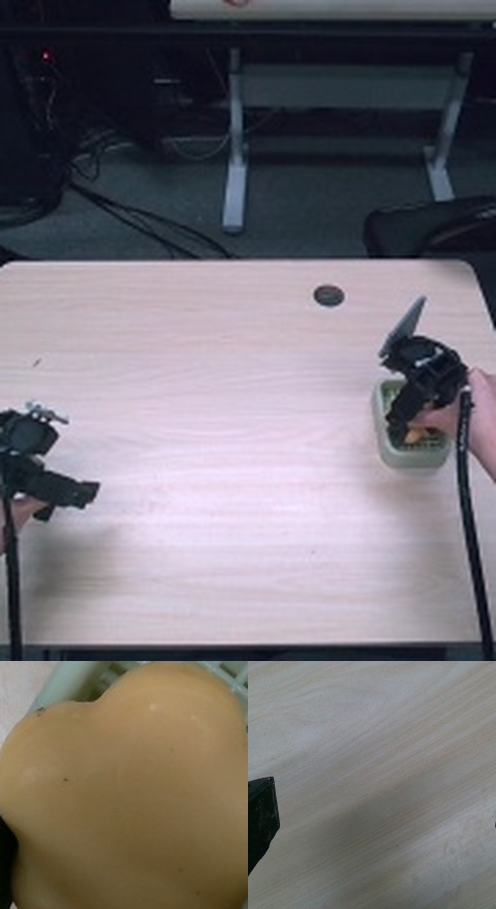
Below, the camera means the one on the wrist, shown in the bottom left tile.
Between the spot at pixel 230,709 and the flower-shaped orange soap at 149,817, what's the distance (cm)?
2.4 cm
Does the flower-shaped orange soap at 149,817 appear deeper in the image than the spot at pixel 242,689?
no
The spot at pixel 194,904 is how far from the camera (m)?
0.071 m
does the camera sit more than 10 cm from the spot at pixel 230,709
no
